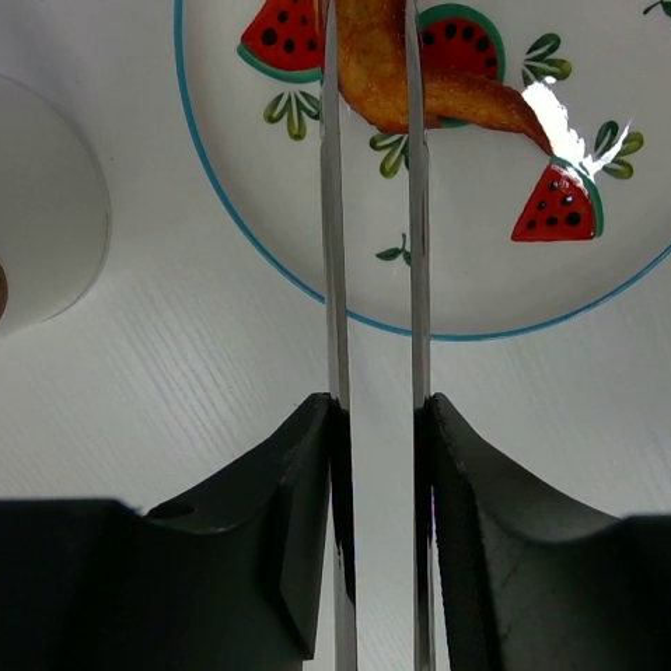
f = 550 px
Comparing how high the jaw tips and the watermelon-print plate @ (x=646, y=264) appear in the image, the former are lower.
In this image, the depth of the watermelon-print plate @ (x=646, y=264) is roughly 0.212 metres.
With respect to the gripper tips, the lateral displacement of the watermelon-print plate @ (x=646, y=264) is 0.105 metres right.
